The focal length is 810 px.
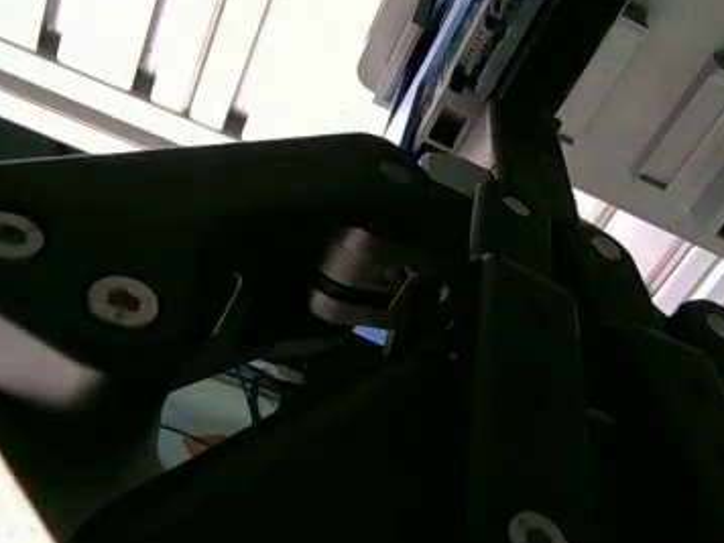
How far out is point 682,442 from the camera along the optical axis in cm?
8.4

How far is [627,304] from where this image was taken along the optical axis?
4.47 inches

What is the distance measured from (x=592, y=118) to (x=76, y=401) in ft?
0.871

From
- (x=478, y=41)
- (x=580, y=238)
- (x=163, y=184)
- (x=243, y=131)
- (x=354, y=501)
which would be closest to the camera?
(x=354, y=501)

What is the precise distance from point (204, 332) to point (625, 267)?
2.72 inches

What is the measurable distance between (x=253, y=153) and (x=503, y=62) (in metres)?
0.062

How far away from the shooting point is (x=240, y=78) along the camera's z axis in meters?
0.332

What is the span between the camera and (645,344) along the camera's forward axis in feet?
0.323

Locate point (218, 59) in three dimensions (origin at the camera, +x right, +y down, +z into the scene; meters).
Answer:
(-0.058, -0.086, 0.328)

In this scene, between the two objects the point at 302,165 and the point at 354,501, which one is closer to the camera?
the point at 354,501

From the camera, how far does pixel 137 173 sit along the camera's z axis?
99mm

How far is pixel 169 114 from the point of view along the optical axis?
34.6 centimetres

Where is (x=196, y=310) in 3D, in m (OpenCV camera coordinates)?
(-0.017, 0.004, 0.085)

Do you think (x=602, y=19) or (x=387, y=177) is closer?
(x=387, y=177)

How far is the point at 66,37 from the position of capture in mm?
333

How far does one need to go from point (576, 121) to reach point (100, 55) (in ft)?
0.637

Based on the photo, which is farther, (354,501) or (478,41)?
(478,41)

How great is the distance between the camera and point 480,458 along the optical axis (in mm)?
72

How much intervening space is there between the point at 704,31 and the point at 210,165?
0.239 meters

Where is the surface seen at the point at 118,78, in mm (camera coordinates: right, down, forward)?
(-100, -80, 340)

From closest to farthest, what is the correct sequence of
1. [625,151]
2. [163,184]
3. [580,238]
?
1. [163,184]
2. [580,238]
3. [625,151]

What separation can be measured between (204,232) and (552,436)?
0.149ft

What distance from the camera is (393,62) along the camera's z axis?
0.303 metres
